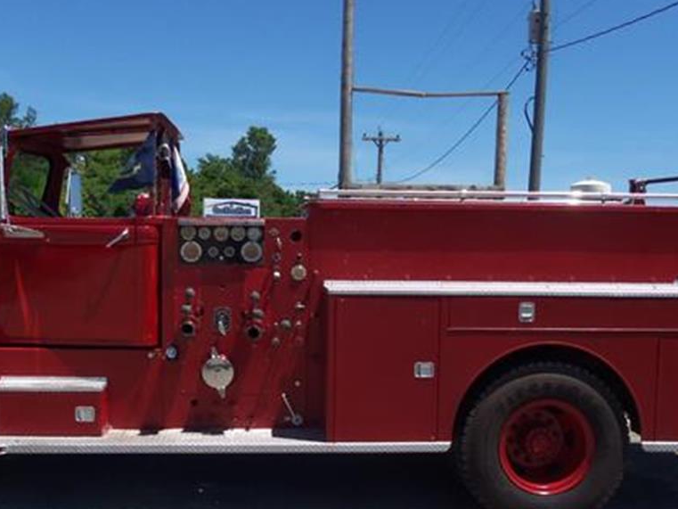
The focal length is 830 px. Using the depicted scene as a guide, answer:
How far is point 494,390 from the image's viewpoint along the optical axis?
490 centimetres

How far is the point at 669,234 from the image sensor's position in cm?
514

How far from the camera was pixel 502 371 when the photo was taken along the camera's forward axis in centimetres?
498

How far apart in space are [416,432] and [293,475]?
1.37 m

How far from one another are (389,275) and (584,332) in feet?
3.84

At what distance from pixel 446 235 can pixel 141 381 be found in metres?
2.03

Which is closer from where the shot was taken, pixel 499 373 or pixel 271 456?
pixel 499 373

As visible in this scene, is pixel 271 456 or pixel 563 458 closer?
pixel 563 458

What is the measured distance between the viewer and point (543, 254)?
507 centimetres

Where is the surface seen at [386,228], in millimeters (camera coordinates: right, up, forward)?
(276, 150, 5010)

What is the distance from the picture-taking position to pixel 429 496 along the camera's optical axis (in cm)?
549

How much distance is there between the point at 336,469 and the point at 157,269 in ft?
7.07

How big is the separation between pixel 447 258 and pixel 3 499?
3.14 metres

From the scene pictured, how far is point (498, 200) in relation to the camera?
203 inches

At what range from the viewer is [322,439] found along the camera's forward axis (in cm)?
485

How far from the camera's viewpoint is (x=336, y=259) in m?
5.01

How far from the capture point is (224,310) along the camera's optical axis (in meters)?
4.99

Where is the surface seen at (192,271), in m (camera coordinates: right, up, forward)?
(-0.88, -0.10, 4.99)

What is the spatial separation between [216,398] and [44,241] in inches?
55.6

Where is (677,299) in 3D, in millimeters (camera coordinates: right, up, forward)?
(1944, -269, 4950)
